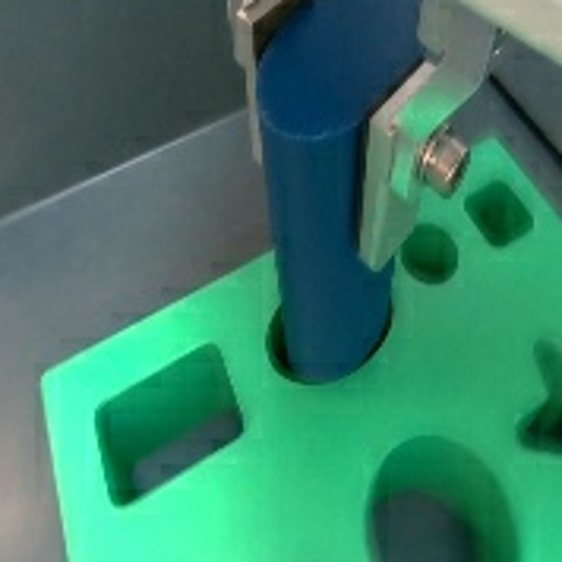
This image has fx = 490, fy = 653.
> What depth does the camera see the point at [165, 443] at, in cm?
23.2 cm
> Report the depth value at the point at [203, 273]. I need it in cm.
28.0 cm
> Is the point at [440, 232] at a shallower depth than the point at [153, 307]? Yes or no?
Yes
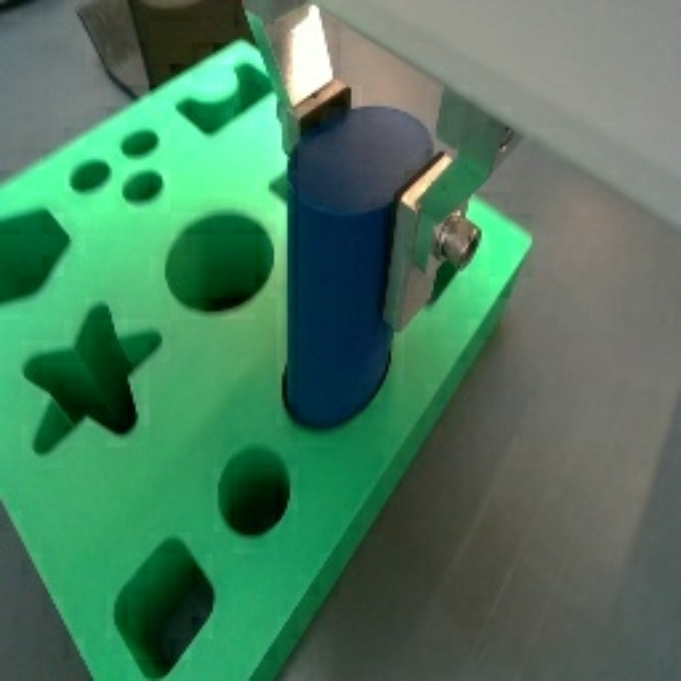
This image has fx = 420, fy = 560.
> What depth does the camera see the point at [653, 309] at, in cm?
26.2 cm
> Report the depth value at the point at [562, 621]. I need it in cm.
18.0 cm
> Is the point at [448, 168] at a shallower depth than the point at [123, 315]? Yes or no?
Yes
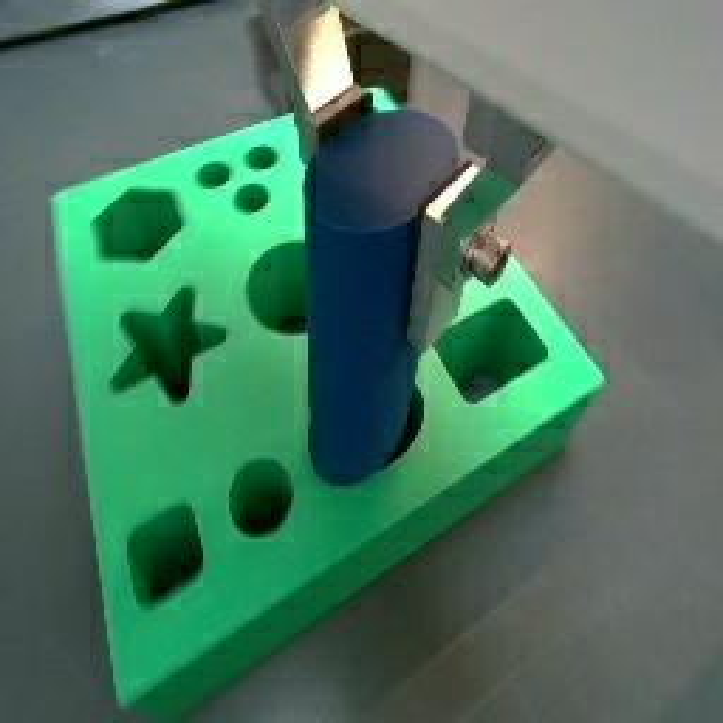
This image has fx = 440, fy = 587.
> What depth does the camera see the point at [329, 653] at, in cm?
20.0 cm
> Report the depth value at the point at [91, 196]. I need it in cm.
26.5 cm
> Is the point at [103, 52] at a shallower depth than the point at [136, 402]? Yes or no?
No
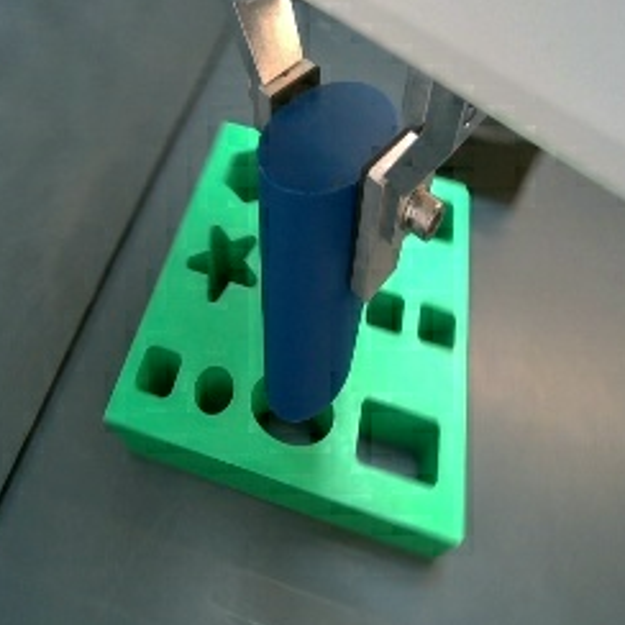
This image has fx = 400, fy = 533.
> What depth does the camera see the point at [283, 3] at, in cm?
12.8 cm
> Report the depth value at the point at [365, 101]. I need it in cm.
13.6 cm
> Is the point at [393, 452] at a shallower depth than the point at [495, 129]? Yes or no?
Yes
